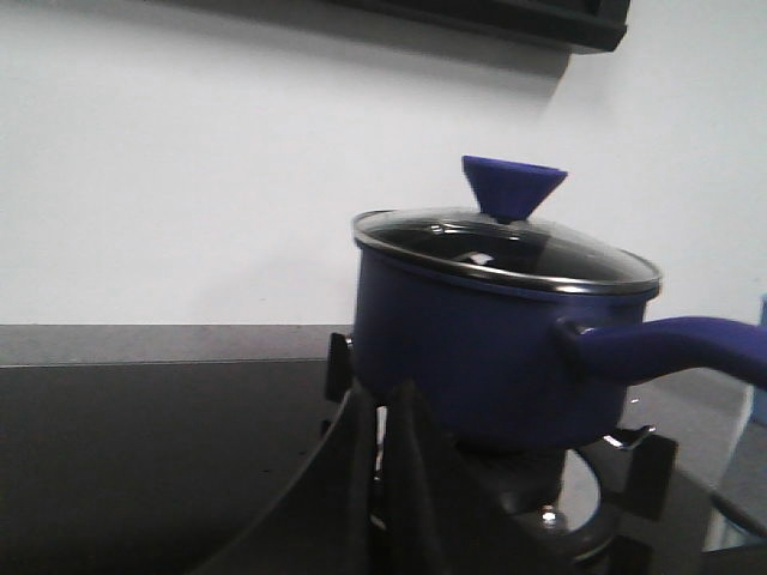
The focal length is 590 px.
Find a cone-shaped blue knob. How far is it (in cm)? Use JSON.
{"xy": [514, 187], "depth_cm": 32.0}
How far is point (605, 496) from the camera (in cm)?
35.1
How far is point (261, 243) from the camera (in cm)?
55.3
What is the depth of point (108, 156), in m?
0.491
